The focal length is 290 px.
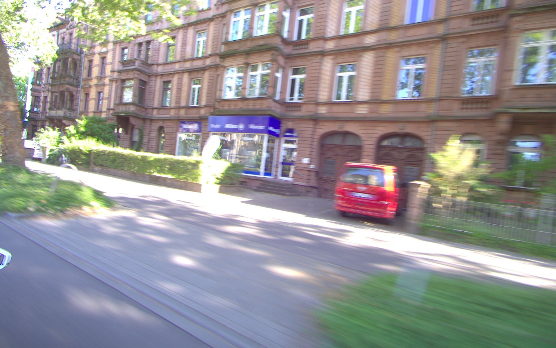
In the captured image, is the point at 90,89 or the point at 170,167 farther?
the point at 90,89

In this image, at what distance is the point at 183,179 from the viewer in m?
14.1

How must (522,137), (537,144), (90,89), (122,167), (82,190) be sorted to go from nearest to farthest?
1. (82,190)
2. (522,137)
3. (537,144)
4. (122,167)
5. (90,89)

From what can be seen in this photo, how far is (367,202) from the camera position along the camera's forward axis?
9.43 m

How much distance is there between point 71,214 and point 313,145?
13015mm

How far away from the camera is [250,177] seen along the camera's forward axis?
17359mm

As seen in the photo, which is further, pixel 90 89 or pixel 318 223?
pixel 90 89

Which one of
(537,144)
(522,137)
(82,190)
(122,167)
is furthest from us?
(122,167)

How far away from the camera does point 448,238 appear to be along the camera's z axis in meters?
8.07

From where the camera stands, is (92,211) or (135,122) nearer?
(92,211)

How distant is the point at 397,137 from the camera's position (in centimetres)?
1826

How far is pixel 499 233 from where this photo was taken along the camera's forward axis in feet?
25.5

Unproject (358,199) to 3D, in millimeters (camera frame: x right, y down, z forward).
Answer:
(2650, 583, 9582)

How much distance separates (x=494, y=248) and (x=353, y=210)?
152 inches

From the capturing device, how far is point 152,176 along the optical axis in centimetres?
1522

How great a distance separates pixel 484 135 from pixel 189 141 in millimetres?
19902

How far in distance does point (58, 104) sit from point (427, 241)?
39.2 metres

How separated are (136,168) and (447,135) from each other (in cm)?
1650

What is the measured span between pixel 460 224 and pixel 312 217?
4498 millimetres

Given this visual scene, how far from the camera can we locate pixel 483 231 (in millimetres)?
7872

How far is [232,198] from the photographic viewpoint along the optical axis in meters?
12.5

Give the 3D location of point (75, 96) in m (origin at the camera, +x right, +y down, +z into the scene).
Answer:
(-22.76, -9.17, 31.97)

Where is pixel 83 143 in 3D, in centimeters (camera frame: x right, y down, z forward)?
(-1313, -248, 1918)
